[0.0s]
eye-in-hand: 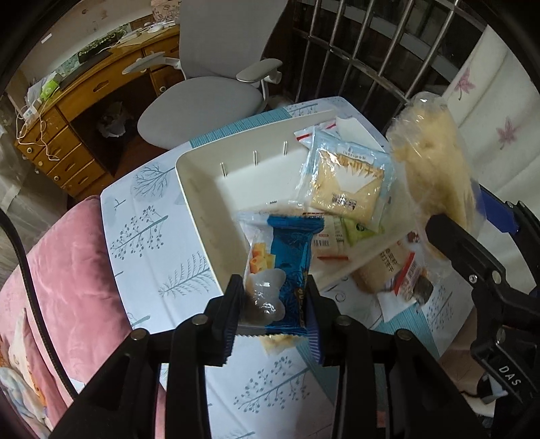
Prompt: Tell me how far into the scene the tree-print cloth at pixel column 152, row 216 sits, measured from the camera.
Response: Relative to the camera, the tree-print cloth at pixel column 152, row 216 sits at a depth of 32.7 centimeters.

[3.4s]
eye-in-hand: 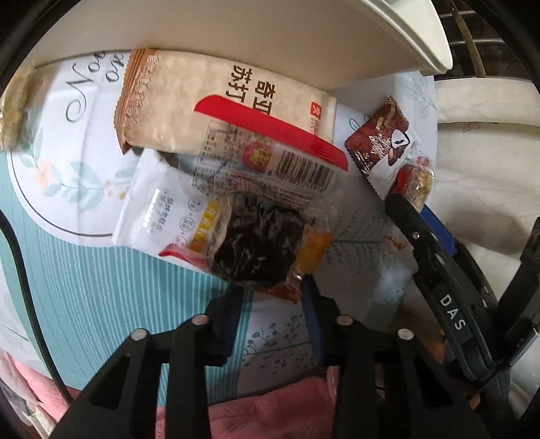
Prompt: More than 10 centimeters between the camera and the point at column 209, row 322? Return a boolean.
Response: false

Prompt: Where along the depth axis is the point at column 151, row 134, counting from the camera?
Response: From the lens, the point at column 151, row 134 is about 7.3 centimeters away.

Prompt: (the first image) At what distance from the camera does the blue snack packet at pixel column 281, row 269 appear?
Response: The depth of the blue snack packet at pixel column 281, row 269 is 10.6 centimeters.

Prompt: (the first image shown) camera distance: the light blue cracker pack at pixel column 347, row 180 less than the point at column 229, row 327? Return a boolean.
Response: false

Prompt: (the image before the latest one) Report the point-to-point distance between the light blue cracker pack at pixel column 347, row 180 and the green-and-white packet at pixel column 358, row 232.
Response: Taking depth into account, the light blue cracker pack at pixel column 347, row 180 and the green-and-white packet at pixel column 358, row 232 are 8.6 centimeters apart.

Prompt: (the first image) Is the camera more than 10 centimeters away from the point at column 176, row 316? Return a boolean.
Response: true

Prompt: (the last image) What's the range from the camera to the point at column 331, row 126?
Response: From where the picture was taken, the point at column 331, row 126 is about 11.4 centimeters away.

